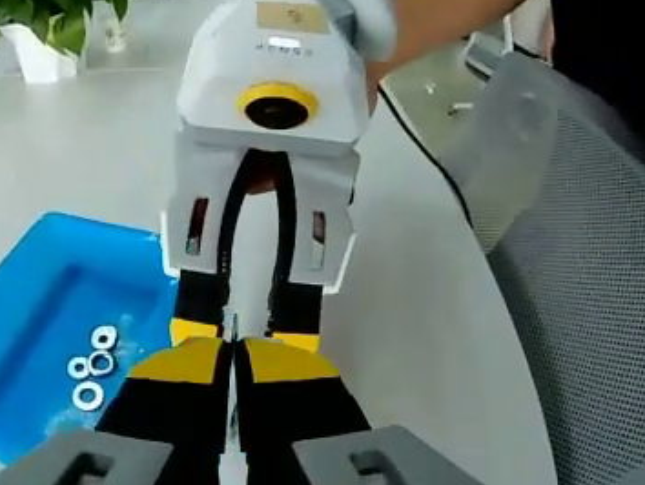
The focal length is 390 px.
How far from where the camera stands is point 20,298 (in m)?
0.200

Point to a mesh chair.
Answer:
(622, 256)

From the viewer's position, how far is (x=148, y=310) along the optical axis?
24.3 cm

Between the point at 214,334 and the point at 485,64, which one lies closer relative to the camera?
the point at 214,334

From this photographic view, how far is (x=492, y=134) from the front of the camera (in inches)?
15.11

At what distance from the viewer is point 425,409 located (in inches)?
8.73

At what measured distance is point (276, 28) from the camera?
109 millimetres

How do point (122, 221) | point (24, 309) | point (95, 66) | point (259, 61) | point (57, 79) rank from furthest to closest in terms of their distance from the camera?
1. point (95, 66)
2. point (57, 79)
3. point (122, 221)
4. point (24, 309)
5. point (259, 61)

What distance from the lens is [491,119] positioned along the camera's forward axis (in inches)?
15.14

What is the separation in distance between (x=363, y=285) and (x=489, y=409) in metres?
0.135

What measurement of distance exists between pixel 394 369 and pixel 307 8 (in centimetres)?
21.3

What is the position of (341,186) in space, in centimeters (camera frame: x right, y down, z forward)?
(0.9, -2.5, 17.7)

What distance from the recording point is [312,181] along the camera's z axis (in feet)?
0.569

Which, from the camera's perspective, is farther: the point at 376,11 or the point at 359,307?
the point at 359,307

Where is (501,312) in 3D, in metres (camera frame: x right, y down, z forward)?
(0.146, 0.061, 0.283)

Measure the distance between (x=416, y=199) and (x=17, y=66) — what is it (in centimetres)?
85.7

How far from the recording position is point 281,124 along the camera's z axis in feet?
0.436

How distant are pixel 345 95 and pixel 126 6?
0.654 meters
